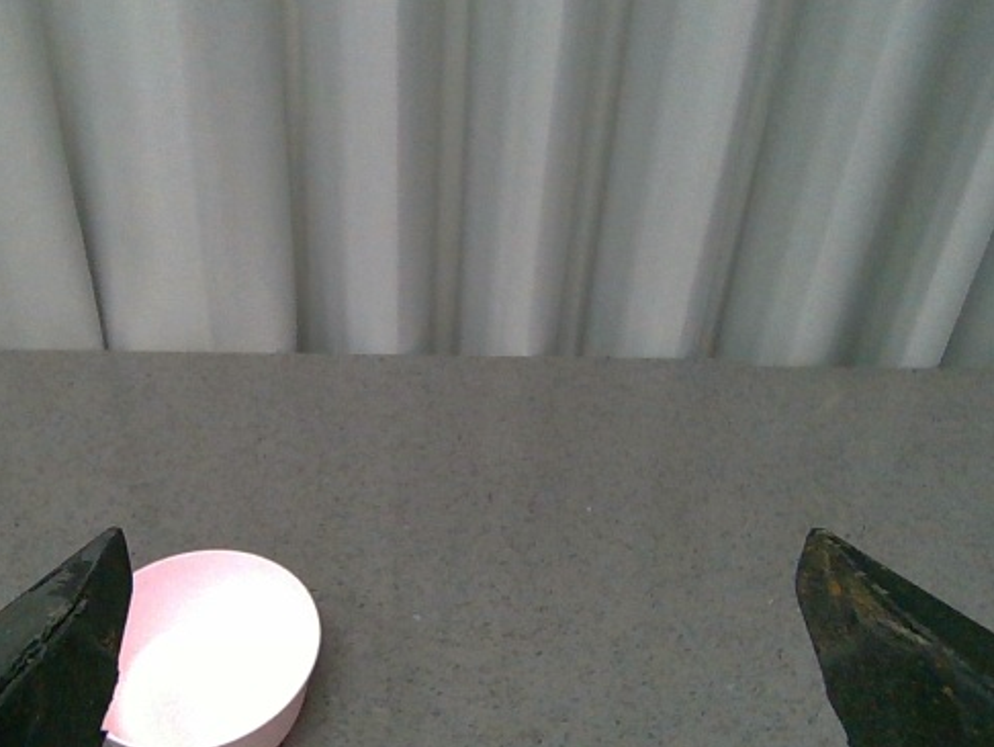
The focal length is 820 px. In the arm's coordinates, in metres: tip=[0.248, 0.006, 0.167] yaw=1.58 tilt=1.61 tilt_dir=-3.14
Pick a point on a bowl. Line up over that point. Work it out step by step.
Bowl: pixel (223, 627)
Spot straight below the gripper: below the picture
Gap right in the picture ≈ -0.102 m
Gap up in the picture ≈ 0.258 m
Picture right, in the arm's axes = (cos(yaw), sin(yaw)) = (cos(1.58), sin(1.58)) = (-0.009, 1.000)
Picture up, in the arm's axes = (-sin(yaw), cos(yaw)) = (-1.000, -0.009)
Move = gap right × picture right + gap up × picture up = -0.102 × (-0.009, 1.000) + 0.258 × (-1.000, -0.009) = (-0.257, -0.104) m
Target = tip + move = (0.248, 0.006) + (-0.257, -0.104) = (-0.009, -0.098) m
Distance to move = √((-0.257)² + (-0.104)²) = 0.277 m
Lined up before moving (within 0.02 m)? 0.277 ≥ 0.02, so no
